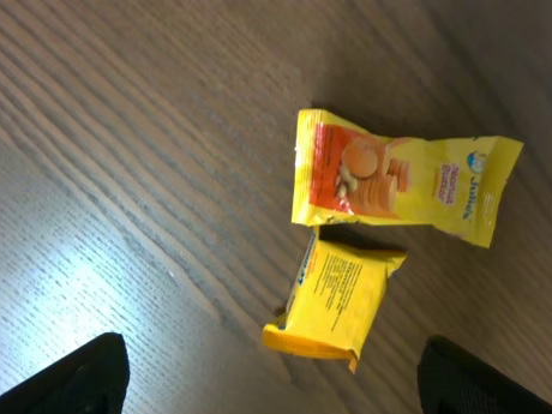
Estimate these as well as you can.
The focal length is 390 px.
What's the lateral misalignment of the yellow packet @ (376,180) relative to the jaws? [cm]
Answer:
right by 5.8cm
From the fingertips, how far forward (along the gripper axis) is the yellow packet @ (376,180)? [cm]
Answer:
about 12.9cm
